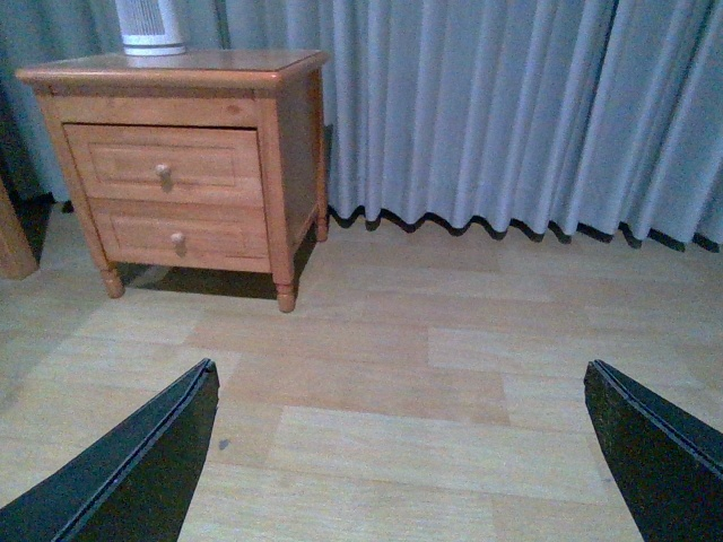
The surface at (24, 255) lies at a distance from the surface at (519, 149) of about 1259 millimeters.
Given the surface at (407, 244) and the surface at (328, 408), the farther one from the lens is the surface at (407, 244).
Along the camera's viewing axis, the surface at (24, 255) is 1105 millimeters out.
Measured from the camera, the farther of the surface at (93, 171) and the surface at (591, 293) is the surface at (591, 293).
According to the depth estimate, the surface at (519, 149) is 1120 millimeters from the camera.
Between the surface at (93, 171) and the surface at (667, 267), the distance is 1385 millimeters.
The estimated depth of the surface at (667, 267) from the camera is 1204 millimeters.
